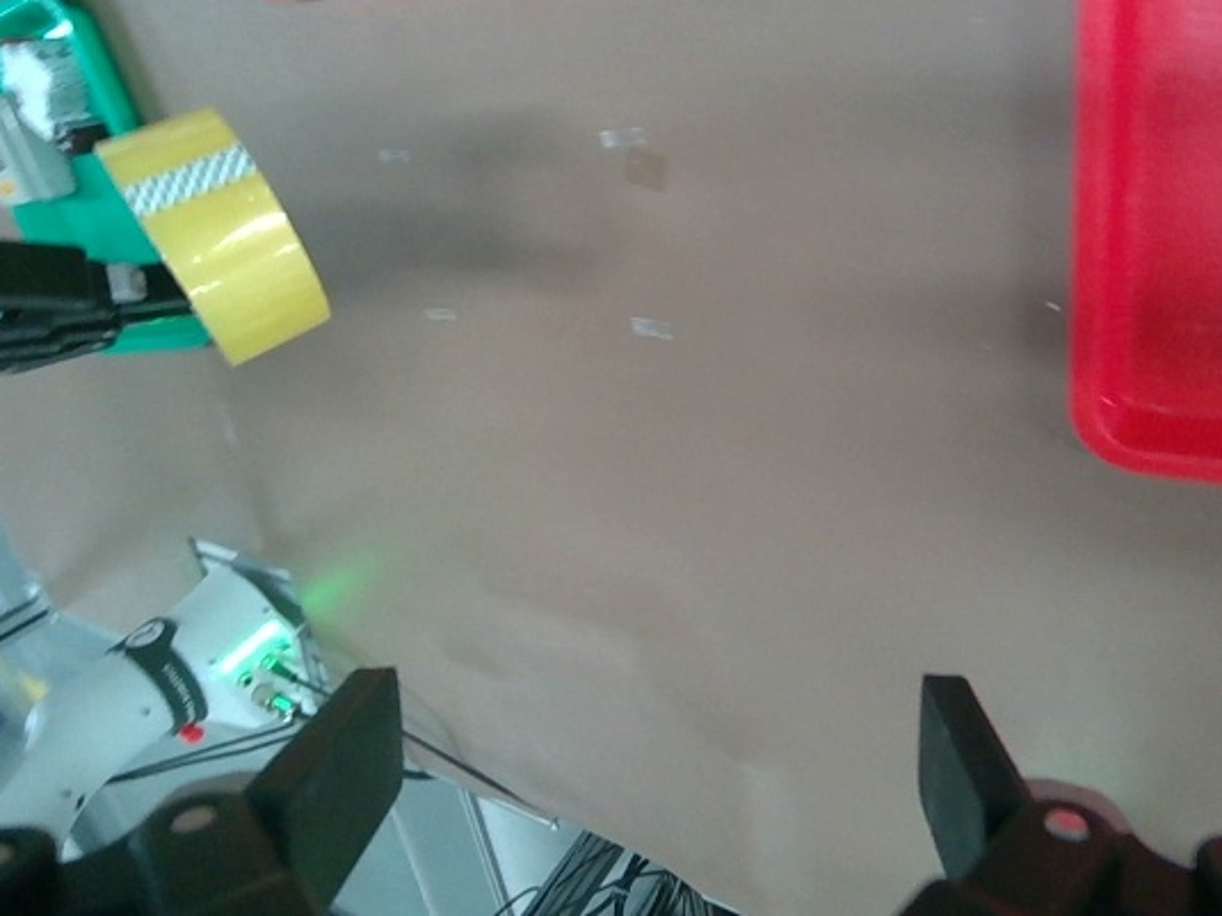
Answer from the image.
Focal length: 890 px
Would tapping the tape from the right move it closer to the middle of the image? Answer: no
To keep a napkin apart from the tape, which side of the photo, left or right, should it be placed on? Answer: right
